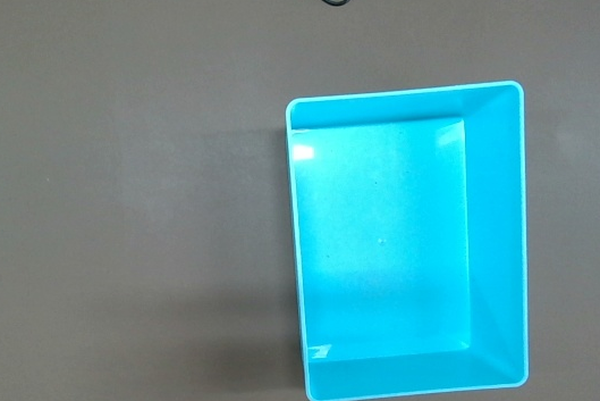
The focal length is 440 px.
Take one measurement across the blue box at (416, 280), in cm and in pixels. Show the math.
Real size ≈ 31.9 cm
Endpoints: (403, 91), (424, 392)
Size in pixels = √((424 − 403)² + (392 − 91)²) = 302 px
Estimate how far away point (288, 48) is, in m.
0.53
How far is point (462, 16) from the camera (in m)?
0.52
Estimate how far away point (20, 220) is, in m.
0.55
